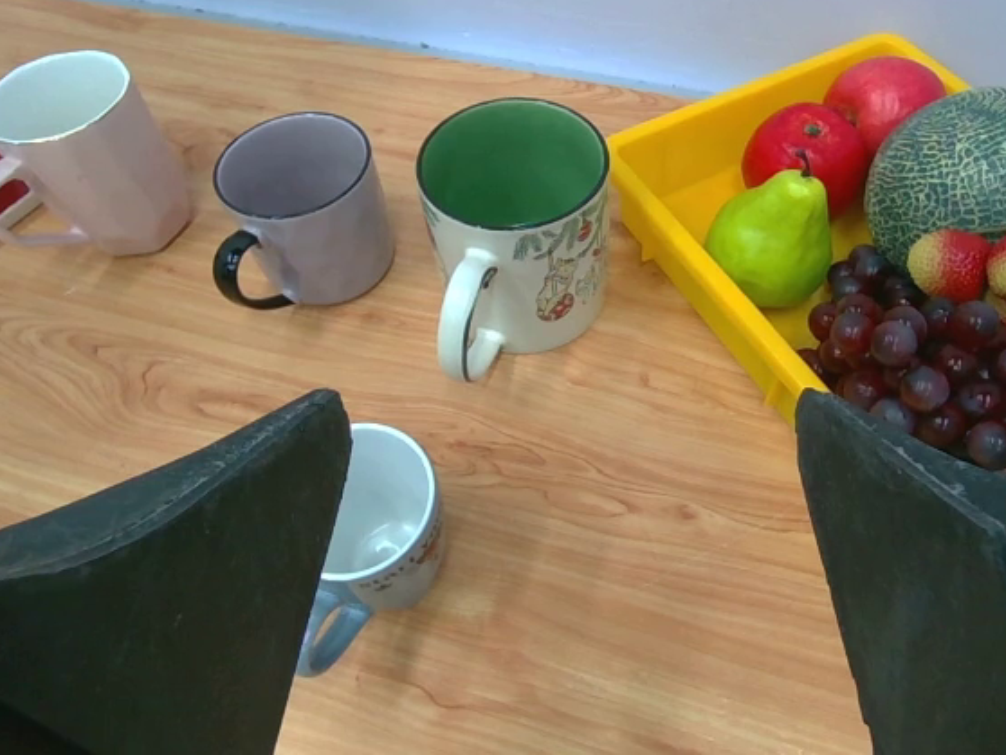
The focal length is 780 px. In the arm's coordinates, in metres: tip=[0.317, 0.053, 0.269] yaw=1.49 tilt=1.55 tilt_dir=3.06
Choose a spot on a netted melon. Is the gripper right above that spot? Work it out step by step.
Netted melon: at (987, 168)
Where the gripper would land: (568, 712)
Error right in the picture ≈ 0.212 m
Error up in the picture ≈ 0.227 m
Picture right, in the arm's axes = (cos(yaw), sin(yaw)) = (cos(1.49), sin(1.49)) = (0.081, 0.997)
Picture up, in the arm's axes = (-sin(yaw), cos(yaw)) = (-0.997, 0.081)
Move = error right × picture right + error up × picture up = 0.212 × (0.081, 0.997) + 0.227 × (-0.997, 0.081) = (-0.209, 0.230) m
Target = tip + move = (0.317, 0.053) + (-0.209, 0.230) = (0.108, 0.283) m
Length of the move = √((-0.209)² + 0.230²) = 0.311 m
Lined up (within 0.02 m)? 0.311 ≥ 0.02, so no
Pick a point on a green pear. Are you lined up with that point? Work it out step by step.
Green pear: at (768, 233)
Where the gripper would land: (568, 712)
Error right in the picture ≈ 0.109 m
Error up in the picture ≈ 0.227 m
Picture right, in the arm's axes = (cos(yaw), sin(yaw)) = (cos(1.49), sin(1.49)) = (0.081, 0.997)
Picture up, in the arm's axes = (-sin(yaw), cos(yaw)) = (-0.997, 0.081)
Move = error right × picture right + error up × picture up = 0.109 × (0.081, 0.997) + 0.227 × (-0.997, 0.081) = (-0.217, 0.127) m
Target = tip + move = (0.317, 0.053) + (-0.217, 0.127) = (0.100, 0.180) m
Length of the move = √((-0.217)² + 0.127²) = 0.251 m
Lined up (within 0.02 m)? 0.251 ≥ 0.02, so no
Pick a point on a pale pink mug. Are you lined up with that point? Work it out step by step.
Pale pink mug: at (105, 164)
Where the gripper would land: (568, 712)
Error right in the picture ≈ -0.273 m
Error up in the picture ≈ 0.269 m
Picture right, in the arm's axes = (cos(yaw), sin(yaw)) = (cos(1.49), sin(1.49)) = (0.081, 0.997)
Picture up, in the arm's axes = (-sin(yaw), cos(yaw)) = (-0.997, 0.081)
Move = error right × picture right + error up × picture up = -0.273 × (0.081, 0.997) + 0.269 × (-0.997, 0.081) = (-0.290, -0.250) m
Target = tip + move = (0.317, 0.053) + (-0.290, -0.250) = (0.027, -0.197) m
Length of the move = √((-0.290)² + (-0.250)²) = 0.383 m
Lined up (within 0.02 m)? 0.383 ≥ 0.02, so no
